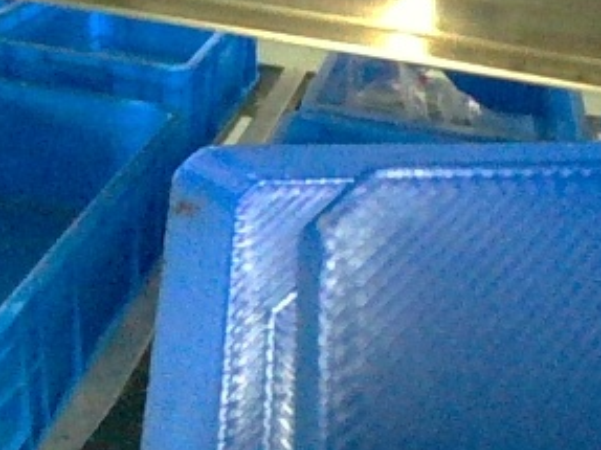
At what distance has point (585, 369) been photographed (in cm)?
6.4

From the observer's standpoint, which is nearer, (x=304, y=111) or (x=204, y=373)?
(x=204, y=373)

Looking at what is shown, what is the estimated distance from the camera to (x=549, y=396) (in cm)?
6.4

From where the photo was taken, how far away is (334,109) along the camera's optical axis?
968 millimetres

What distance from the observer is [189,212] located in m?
0.07

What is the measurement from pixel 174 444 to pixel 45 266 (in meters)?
0.66

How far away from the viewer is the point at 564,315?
6.5 centimetres

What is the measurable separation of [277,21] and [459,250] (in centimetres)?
29.5

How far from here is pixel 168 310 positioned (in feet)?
0.22

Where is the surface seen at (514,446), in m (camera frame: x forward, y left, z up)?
(0.063, -0.016, -0.016)

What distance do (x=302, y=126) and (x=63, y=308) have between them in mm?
335

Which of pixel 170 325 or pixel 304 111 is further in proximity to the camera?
pixel 304 111

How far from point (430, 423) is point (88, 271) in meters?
0.74

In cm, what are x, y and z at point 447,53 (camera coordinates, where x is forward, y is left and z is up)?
(34.0, -6.0, 7.1)

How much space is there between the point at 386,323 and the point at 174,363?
0.053 feet

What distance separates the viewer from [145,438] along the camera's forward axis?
0.07m

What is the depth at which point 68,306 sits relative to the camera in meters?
0.75

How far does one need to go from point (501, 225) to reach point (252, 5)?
0.30 m

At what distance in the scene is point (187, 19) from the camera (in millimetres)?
355

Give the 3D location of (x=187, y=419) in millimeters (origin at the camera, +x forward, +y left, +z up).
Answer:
(64, 8, -14)
